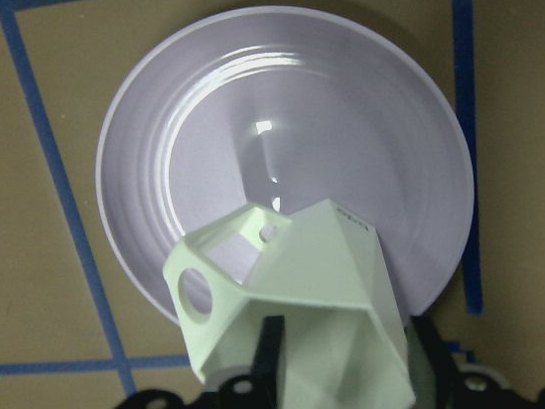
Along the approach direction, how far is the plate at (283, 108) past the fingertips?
Approximately 10 centimetres.
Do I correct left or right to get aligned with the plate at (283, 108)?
Left.
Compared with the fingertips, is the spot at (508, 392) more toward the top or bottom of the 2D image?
Bottom.
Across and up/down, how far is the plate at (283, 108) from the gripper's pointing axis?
Left 3 centimetres; up 8 centimetres.
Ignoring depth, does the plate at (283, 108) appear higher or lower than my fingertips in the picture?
Higher.
